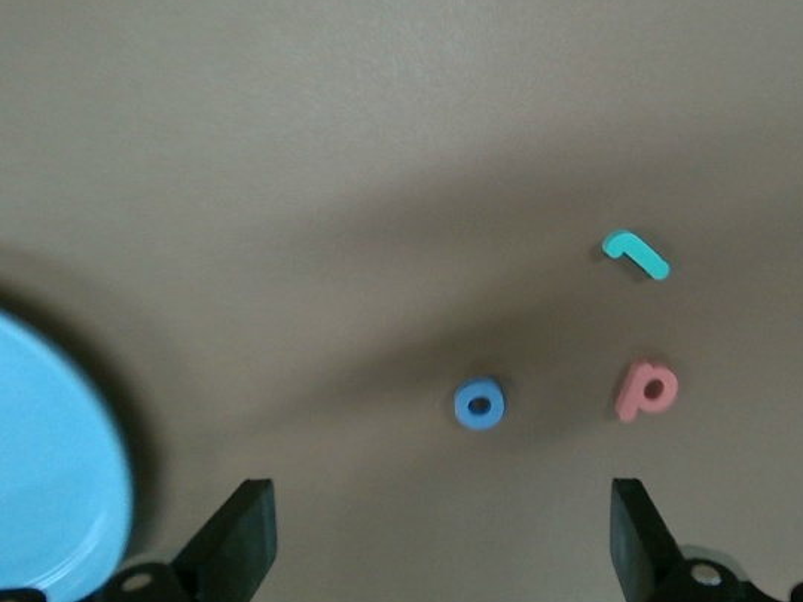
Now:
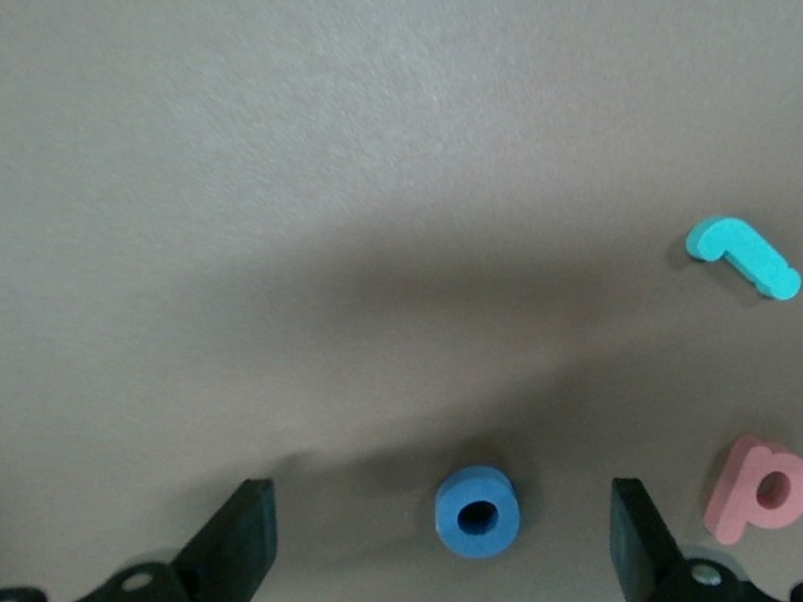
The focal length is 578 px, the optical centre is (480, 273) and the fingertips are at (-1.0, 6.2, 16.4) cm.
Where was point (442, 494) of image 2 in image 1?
[458, 393]
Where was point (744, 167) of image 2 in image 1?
[637, 200]
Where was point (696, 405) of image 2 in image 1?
[608, 340]
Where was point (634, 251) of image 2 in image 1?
[570, 250]
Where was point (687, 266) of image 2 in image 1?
[602, 259]
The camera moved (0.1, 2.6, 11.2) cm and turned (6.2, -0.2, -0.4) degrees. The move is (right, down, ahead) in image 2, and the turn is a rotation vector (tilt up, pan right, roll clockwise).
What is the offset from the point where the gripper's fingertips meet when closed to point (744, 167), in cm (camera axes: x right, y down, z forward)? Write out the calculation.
Match in image 1: (637, 200)
Lens distortion: small
Corrected for the turn = (637, 200) rotated by (-6.2, 0.2, 0.4) degrees = (638, 264)
Shift in x = 638 - 744 = -106 px
Pixels from centre = 638 - 480 = 158 px
Depth = (focal length * move right - pixels from centre * move ahead) / shift = (578 * 0.1 - 158 * 11.2) / (-106) = (57.8 - 1769.6) / (-106) = -1711.8 / (-106) = 16.1 cm
Right of the camera = (x - centre x) * depth / focal length = (744 - 480) * 16.1 / 578 = 7.4 cm
Down from the camera = (y - centre y) * depth / focal length = (167 - 273) * 16.1 / 578 = -3.0 cm
From the fingertips = (right, down, depth) - fingertips = (7.4, -3.0, 16.1) - (-1.0, 6.2, 16.4) = (8.4, -9.2, -0.3) cm
If I closed now, would that point be between the fingertips? no
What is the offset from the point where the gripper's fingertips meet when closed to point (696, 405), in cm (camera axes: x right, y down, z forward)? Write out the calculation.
Match in image 1: (608, 340)
Lens distortion: small
Corrected for the turn = (608, 340) rotated by (-6.2, 0.2, 0.4) degrees = (612, 405)
Shift in x = 612 - 696 = -84 px
Pixels from centre = 612 - 480 = 132 px
Depth = (focal length * move right - pixels from centre * move ahead) / shift = (578 * 0.1 - 132 * 11.2) / (-84) = (57.8 - 1478.4) / (-84) = -1420.6 / (-84) = 16.9 cm
Right of the camera = (x - centre x) * depth / focal length = (696 - 480) * 16.9 / 578 = 6.3 cm
Down from the camera = (y - centre y) * depth / focal length = (405 - 273) * 16.9 / 578 = 3.9 cm
From the fingertips = (right, down, depth) - fingertips = (6.3, 3.9, 16.9) - (-1.0, 6.2, 16.4) = (7.3, -2.3, 0.5) cm
If I closed now, would that point be between the fingertips? no
